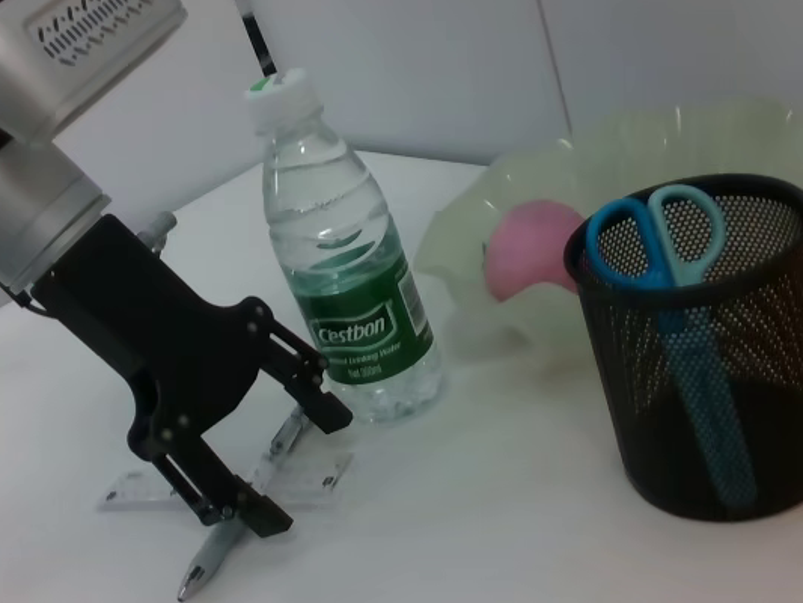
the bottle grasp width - 5.8 cm
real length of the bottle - 17.9 cm
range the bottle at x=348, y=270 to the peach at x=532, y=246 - 10.5 cm
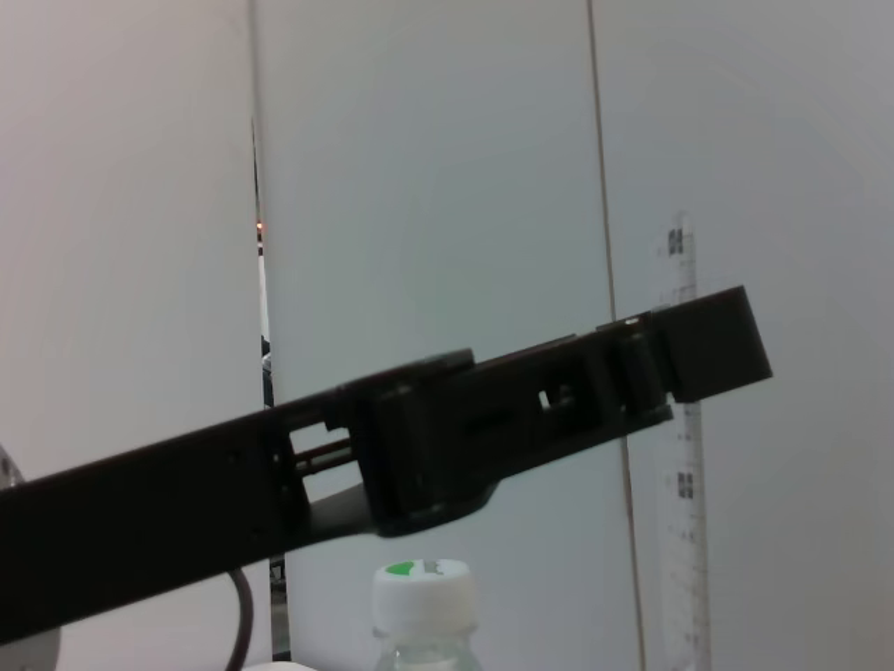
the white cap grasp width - 3.1 cm
